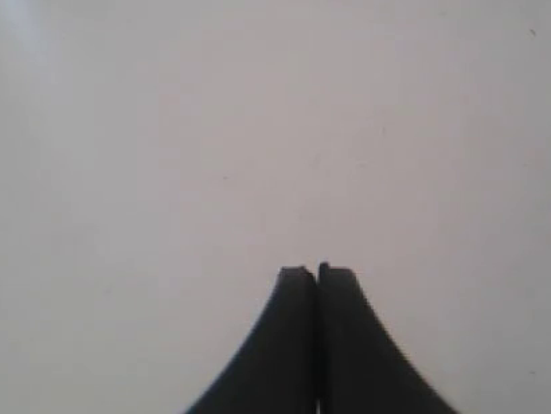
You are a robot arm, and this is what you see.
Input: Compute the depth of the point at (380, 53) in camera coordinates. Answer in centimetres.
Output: approx. 39.3 cm
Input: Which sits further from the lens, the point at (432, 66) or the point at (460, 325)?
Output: the point at (432, 66)
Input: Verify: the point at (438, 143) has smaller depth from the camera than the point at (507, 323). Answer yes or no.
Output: no
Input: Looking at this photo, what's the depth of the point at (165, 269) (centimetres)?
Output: approx. 29.8 cm
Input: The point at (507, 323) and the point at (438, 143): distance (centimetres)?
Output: approx. 10.7 cm
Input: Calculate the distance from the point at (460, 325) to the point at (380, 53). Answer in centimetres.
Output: approx. 19.4 cm
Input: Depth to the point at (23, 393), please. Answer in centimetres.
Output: approx. 26.6 cm
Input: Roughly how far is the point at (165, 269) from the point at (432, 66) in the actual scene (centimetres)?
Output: approx. 19.3 cm
